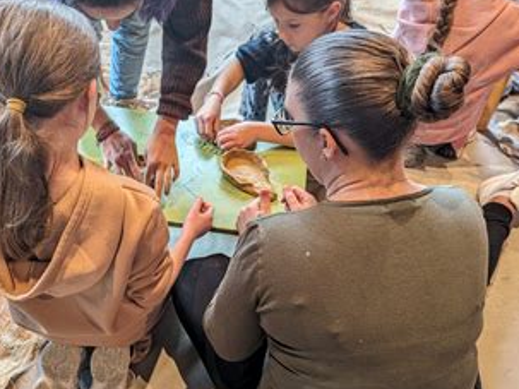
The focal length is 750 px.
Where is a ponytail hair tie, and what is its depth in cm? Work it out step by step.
Position in the image: (410, 83)
Endpoints: (399, 110), (423, 53)
Apparent size = sqrt((423 - 399)^2 + (110 - 53)^2) = 62 px
Physical size ≈ 8.6 cm
Distance from the camera = focal length * physical size / apparent size = 750 * 8.6 / 62 = 104.0 cm
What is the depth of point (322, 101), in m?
1.10
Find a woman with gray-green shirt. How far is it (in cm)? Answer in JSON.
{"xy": [360, 295], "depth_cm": 104.7}
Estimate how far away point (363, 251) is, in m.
1.04
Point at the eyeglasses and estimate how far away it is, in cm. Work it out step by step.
Position in the image: (288, 125)
Endpoints: (274, 117), (348, 151)
Apparent size = sqrt((348 - 274)^2 + (151 - 117)^2) = 81 px
Physical size ≈ 12.8 cm
Distance from the camera = focal length * physical size / apparent size = 750 * 12.8 / 81 = 118.5 cm
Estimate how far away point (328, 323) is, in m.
1.06
